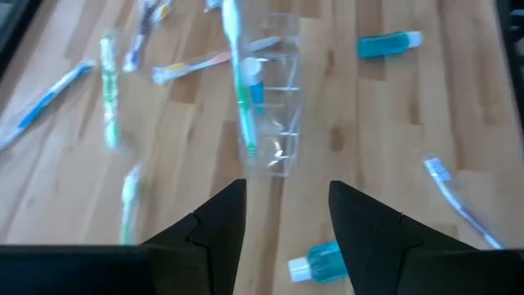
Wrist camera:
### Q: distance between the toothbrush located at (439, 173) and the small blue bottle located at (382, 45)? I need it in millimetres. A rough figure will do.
196

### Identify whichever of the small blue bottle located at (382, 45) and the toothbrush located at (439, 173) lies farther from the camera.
small blue bottle

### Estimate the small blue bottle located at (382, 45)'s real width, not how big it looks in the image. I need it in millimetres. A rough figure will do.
30

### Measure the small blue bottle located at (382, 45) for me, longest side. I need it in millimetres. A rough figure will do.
98

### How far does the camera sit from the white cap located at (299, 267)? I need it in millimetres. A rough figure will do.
284

